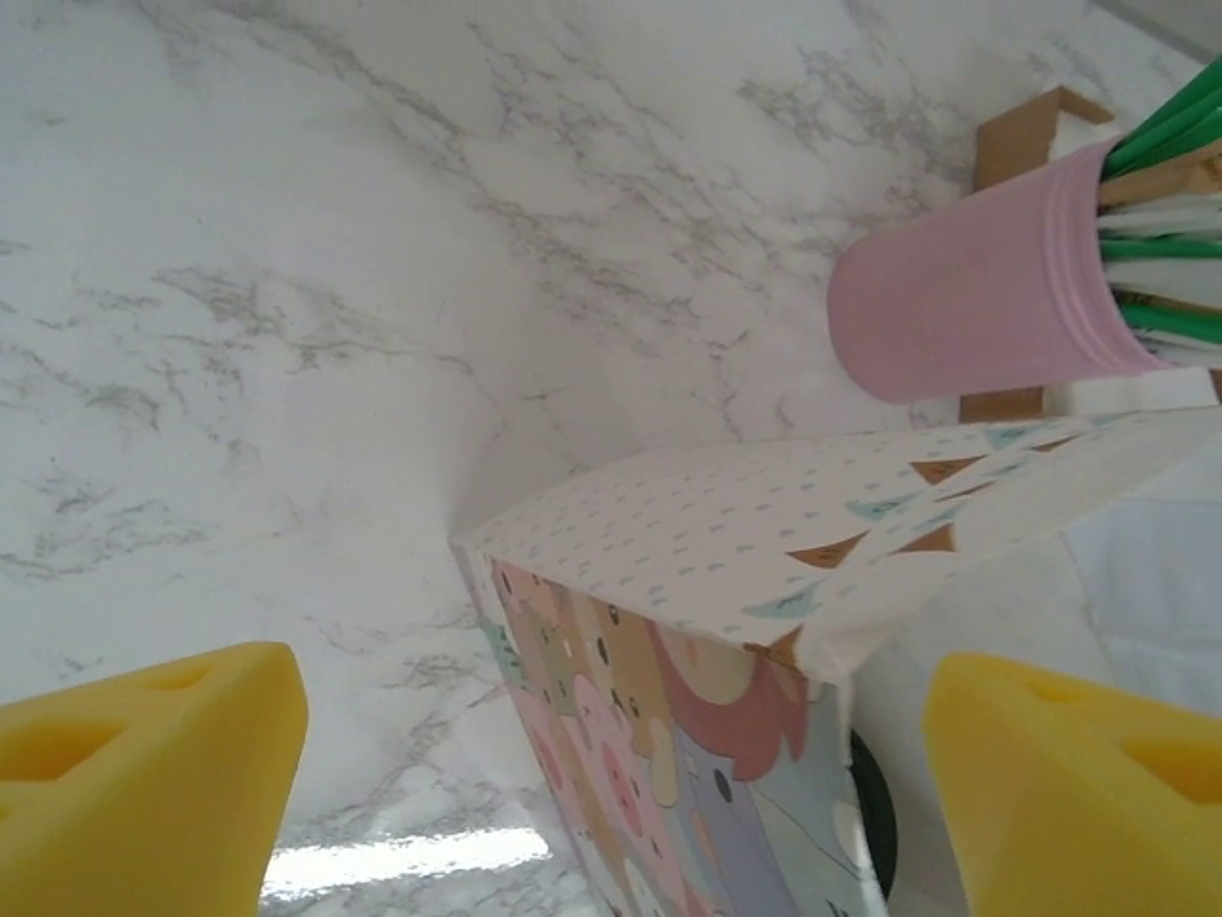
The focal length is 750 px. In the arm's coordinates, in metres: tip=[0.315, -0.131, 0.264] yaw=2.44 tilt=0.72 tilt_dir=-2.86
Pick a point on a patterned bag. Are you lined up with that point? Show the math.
Patterned bag: at (707, 575)
Spot straight below the gripper: (363, 558)
Gap right in the image: about 0.043 m
Gap up in the image: about 0.009 m, ignoring height (the point only appears below the landing spot because of the viewpoint)
Image right, in the arm's axes = (cos(yaw), sin(yaw)) = (cos(2.44), sin(2.44)) = (-0.764, 0.645)
Image up, in the arm's axes = (-sin(yaw), cos(yaw)) = (-0.645, -0.764)
Move = gap right * image right + gap up * image up = 0.043 * (-0.764, 0.645) + 0.009 * (-0.645, -0.764) = (-0.039, 0.021) m
Target = tip + move = (0.315, -0.131) + (-0.039, 0.021) = (0.276, -0.110) m
Distance to move = sqrt((-0.039)^2 + 0.021^2) = 0.044 m
Lined up (within 0.02 m)? 0.044 >= 0.02, so no
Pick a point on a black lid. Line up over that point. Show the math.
Black lid: at (873, 791)
Spot straight below the gripper: (363, 558)
Gap right in the image: about 0.162 m
Gap up in the image: about -0.077 m
Image right, in the arm's axes = (cos(yaw), sin(yaw)) = (cos(2.44), sin(2.44)) = (-0.764, 0.645)
Image up, in the arm's axes = (-sin(yaw), cos(yaw)) = (-0.645, -0.764)
Move = gap right * image right + gap up * image up = 0.162 * (-0.764, 0.645) + (-0.077) * (-0.645, -0.764) = (-0.074, 0.163) m
Target = tip + move = (0.315, -0.131) + (-0.074, 0.163) = (0.241, 0.032) m
Distance to move = sqrt((-0.074)^2 + 0.163^2) = 0.179 m
Lined up before moving (within 0.02 m)? 0.179 >= 0.02, so no
